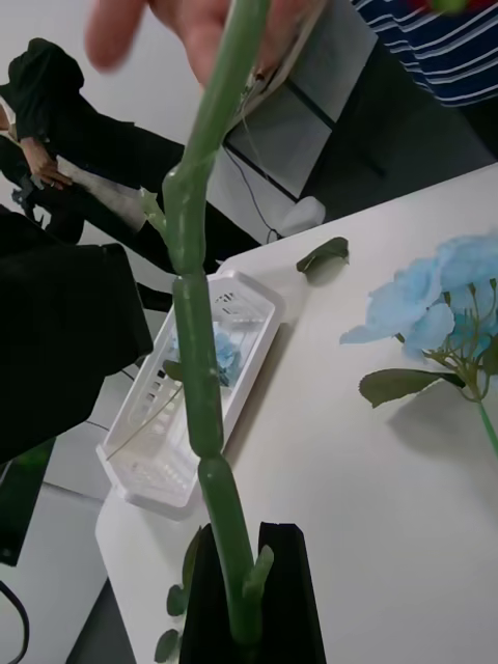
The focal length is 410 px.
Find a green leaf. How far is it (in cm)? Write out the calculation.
Position in the image: (378, 388)
Opposite edges: (360, 392), (448, 373)
Span in the image = sqrt((448 - 360)^2 + (392 - 373)^2) = 90 px
Real span: about 7.7 cm
Distance from the camera = focal length * real span / span in the image = 410 * 7.7 / 90 = 35.1 cm
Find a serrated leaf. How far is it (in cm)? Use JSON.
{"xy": [176, 600], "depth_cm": 54.0}
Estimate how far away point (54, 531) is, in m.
2.063
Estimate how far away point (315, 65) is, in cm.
255.5
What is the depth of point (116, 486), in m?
0.596
